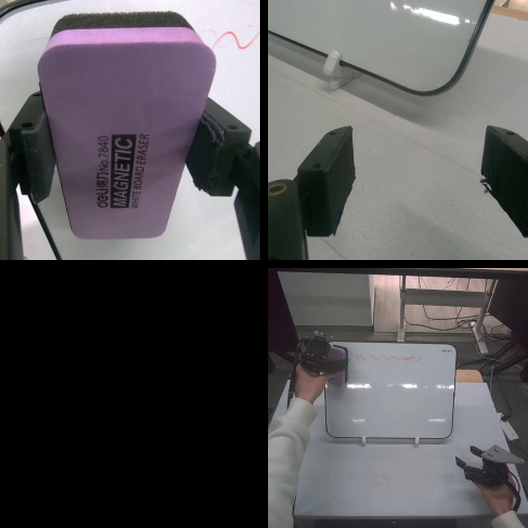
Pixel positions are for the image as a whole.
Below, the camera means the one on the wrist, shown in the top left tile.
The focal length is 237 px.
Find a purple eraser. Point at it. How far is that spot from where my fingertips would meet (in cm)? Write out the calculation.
Where the fingertips would meet: at (112, 119), depth ≈ 10.8 cm
Purple eraser: at (125, 124), depth ≈ 9.1 cm
Forward = object depth − fingertip depth = 9.1 − 10.8 = -1.7 cm
Right of the fingertips ≈ 0.4 cm
Down from the fingertips ≈ 0.3 cm
Distance = √(forward² + right² + down²) = √((-1.7)² + 0.4² + 0.3²) = 1.8 cm
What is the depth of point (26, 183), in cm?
8.7
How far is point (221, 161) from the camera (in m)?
0.082
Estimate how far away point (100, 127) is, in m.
0.092
